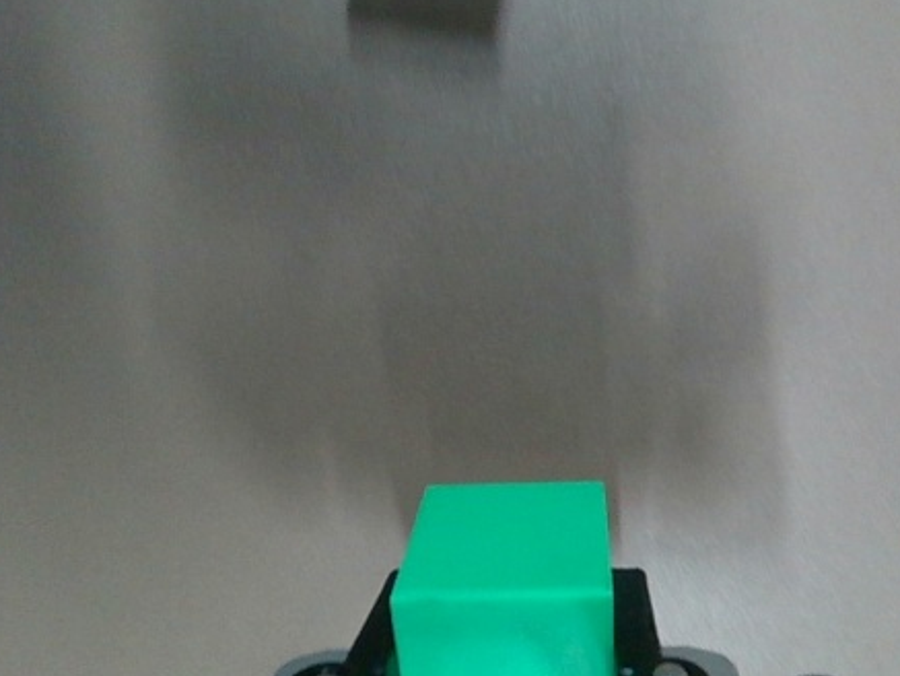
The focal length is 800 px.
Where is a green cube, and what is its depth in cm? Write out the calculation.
Location: (503, 600)
Endpoints: (394, 628), (612, 622)
Size in pixels = sqrt((612 - 394)^2 + (628 - 622)^2) = 218 px
Actual size ≈ 3.5 cm
Depth = focal length * actual size / size in pixels = 800 * 3.5 / 218 = 12.8 cm
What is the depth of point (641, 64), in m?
0.184
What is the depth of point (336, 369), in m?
0.185
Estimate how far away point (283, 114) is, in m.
0.185
